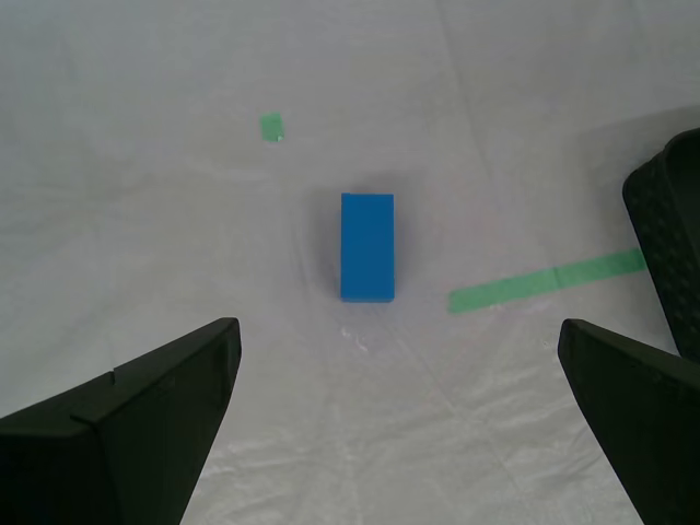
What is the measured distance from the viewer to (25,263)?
35.7 cm

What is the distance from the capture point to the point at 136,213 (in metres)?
0.361

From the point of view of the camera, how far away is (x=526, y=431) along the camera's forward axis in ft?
1.071

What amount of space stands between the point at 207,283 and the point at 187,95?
6.66 inches

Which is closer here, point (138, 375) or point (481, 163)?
point (138, 375)

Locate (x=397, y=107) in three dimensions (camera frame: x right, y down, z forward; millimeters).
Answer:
(34, -138, 369)

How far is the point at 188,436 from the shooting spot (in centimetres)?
8.1

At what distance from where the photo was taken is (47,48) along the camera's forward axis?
387mm

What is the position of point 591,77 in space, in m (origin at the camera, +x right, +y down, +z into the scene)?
(0.204, -0.166, 0.370)

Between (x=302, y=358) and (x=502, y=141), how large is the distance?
245 mm

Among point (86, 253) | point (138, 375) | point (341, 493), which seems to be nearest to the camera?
point (138, 375)

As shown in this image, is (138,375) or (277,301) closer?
(138,375)

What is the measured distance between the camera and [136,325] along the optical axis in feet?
1.134

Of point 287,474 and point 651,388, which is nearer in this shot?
point 651,388

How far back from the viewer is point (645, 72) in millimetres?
370

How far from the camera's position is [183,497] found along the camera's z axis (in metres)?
0.080

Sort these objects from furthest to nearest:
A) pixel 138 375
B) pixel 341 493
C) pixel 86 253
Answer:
pixel 86 253
pixel 341 493
pixel 138 375

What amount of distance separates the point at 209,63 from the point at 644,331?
1.414 ft

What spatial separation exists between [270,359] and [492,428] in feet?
0.590

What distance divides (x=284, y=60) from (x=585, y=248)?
0.995 ft

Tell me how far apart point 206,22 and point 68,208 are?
0.205 m

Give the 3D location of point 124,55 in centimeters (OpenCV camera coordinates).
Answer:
(-21.2, -19.2, 38.4)

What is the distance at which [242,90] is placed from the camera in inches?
14.75
